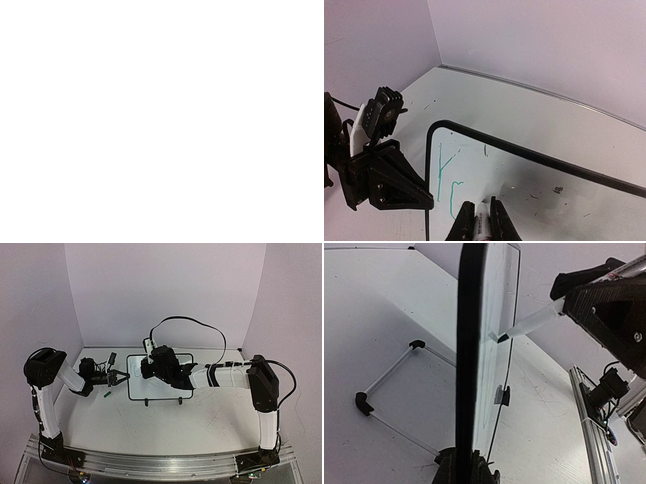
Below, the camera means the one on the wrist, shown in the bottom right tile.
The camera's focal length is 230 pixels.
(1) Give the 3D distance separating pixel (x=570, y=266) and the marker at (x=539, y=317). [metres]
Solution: roughly 0.679 m
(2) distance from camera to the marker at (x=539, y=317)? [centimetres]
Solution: Approximately 12.4 cm.
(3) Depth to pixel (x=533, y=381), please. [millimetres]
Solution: Depth: 525 mm.
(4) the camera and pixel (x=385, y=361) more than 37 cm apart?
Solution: No
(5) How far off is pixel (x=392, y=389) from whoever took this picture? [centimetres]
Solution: I'd estimate 24.8 cm.
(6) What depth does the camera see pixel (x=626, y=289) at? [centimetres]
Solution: Depth: 11.3 cm.
